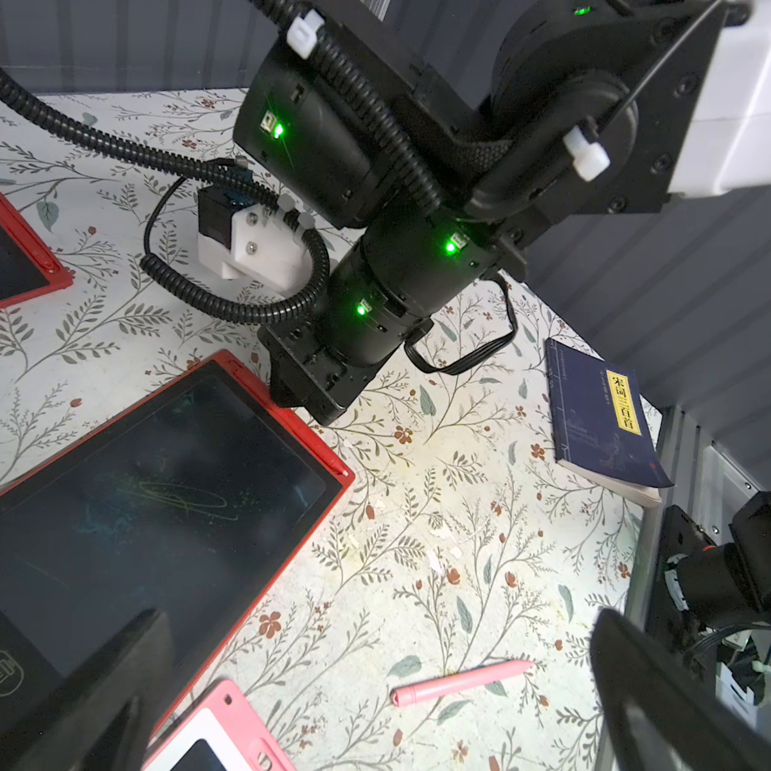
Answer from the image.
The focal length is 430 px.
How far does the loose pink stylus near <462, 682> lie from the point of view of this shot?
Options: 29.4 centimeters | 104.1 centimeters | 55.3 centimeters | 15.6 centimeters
29.4 centimeters
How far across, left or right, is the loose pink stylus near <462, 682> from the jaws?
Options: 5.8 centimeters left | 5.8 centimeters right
5.8 centimeters right
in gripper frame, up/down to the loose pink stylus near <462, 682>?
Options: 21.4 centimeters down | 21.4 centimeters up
21.4 centimeters down
